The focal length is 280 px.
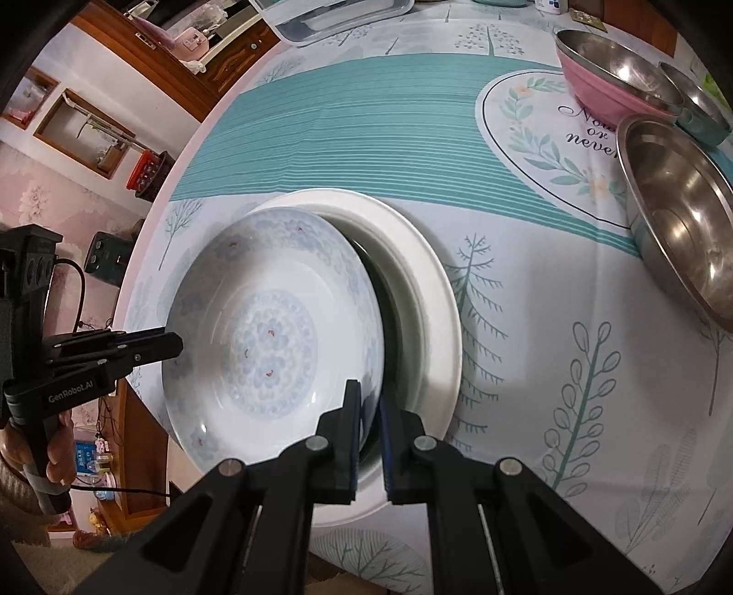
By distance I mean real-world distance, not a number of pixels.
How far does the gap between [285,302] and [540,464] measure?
176 mm

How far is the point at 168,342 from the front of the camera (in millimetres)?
159

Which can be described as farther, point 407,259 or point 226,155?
point 226,155

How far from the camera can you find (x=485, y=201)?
0.500 ft

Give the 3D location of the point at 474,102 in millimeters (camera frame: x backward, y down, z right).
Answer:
(-171, -177, 89)

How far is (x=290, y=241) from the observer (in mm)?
161

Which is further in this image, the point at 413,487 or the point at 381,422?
the point at 381,422

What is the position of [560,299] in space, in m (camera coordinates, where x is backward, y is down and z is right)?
(-0.127, -0.008, 0.105)

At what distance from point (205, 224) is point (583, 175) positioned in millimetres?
338

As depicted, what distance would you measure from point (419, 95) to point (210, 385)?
298 mm

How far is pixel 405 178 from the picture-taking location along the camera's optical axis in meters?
0.175

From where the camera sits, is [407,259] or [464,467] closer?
[464,467]

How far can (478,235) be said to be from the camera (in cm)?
15.0

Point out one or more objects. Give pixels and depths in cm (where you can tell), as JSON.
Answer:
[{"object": "wide steel bowl", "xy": [682, 215]}, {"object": "larger plain white plate", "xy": [431, 283], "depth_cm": 13.6}, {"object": "small steel bowl", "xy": [696, 105]}, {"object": "clear container", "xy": [335, 18]}]

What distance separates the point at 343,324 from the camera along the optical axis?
0.486ft

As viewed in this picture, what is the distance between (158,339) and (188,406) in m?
0.055

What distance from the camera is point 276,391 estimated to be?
0.535ft

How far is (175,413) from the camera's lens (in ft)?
0.538
